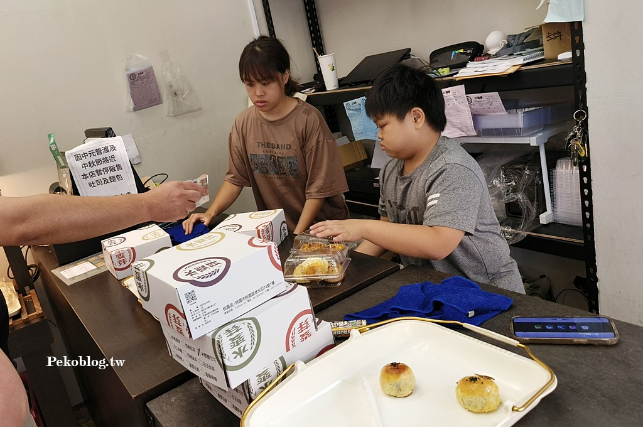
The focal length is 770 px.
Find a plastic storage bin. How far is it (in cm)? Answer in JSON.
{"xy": [522, 119], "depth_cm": 196.5}
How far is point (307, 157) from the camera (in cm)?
222.8
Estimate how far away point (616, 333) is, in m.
1.13
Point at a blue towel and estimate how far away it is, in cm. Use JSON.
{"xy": [439, 302], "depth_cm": 128.1}
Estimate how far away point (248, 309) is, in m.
1.10
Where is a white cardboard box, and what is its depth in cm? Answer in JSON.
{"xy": [252, 340], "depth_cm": 108.4}
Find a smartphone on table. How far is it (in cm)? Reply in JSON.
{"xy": [565, 330], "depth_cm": 115.6}
